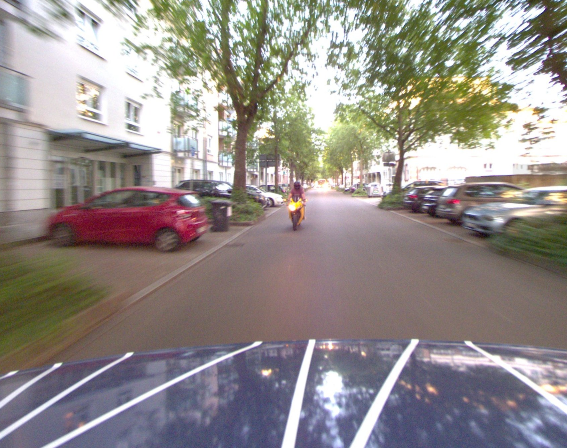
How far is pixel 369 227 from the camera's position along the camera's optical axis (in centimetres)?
1136

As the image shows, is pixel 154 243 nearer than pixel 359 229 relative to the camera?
Yes

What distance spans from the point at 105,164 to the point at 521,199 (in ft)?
58.1

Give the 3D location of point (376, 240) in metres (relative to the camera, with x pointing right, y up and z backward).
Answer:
(2.74, -0.48, -8.73)

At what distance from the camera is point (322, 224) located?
40.8ft

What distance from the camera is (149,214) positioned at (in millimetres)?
7312

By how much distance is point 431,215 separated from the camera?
1423 centimetres

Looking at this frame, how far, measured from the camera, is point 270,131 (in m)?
22.3

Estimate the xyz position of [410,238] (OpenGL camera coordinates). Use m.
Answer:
(3.95, -0.43, -9.17)

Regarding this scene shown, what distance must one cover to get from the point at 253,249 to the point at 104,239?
3412 mm

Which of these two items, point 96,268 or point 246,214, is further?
point 246,214

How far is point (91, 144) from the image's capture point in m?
12.7

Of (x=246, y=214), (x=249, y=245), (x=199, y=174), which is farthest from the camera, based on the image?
(x=199, y=174)

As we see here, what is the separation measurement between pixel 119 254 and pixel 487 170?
37.4m

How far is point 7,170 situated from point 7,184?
1.31 ft

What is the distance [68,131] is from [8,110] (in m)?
3.05

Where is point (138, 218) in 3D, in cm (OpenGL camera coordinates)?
(-360, 19, -808)

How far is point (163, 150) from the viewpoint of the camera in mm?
18410

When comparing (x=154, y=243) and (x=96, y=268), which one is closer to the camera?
(x=96, y=268)

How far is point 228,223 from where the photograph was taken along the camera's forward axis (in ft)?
34.7

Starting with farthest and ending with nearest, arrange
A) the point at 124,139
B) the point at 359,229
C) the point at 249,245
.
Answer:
1. the point at 124,139
2. the point at 359,229
3. the point at 249,245

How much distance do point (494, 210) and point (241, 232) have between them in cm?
801

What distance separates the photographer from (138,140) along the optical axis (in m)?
15.9
